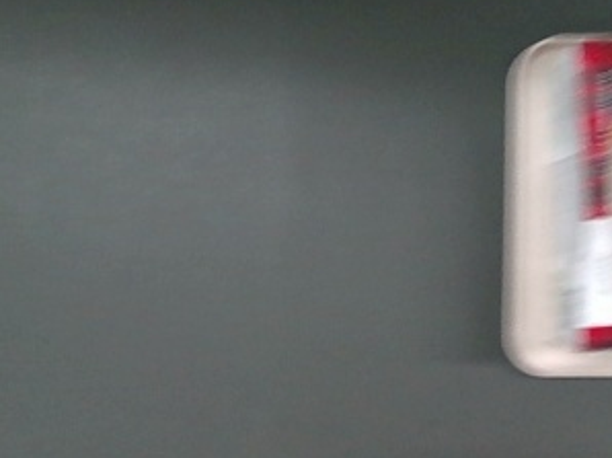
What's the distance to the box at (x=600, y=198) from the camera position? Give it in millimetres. It's roughly 548 mm from the lens.
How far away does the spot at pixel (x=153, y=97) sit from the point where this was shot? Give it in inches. 26.2 in from the camera.
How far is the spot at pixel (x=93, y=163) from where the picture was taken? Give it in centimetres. Its depth is about 66.7 cm.
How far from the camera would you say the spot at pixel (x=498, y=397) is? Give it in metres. It's roughly 0.641 m from the lens.
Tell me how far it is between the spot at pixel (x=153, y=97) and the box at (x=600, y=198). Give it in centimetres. Around 35.5 cm, point to point.
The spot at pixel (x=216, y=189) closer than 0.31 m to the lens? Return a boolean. False
